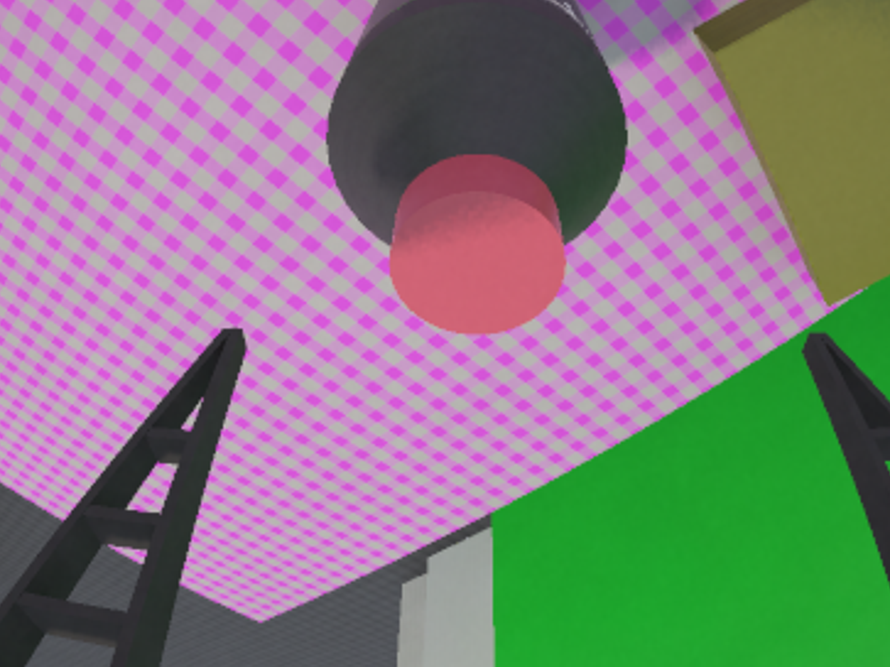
The gripper tips — how far from the box at (854, 101) (cm)? Answer: 18.2 centimeters
In this image, is the bottle less than 1.7 centimeters from the tips of the fingers? Answer yes or no. Answer: no
Give the along-axis distance from the fingertip plane to the spot at (604, 266). [cm] Answer: 16.0 centimeters
how far is the spot at (153, 248) away from the gripper tips
[cm] Answer: 24.0 centimeters
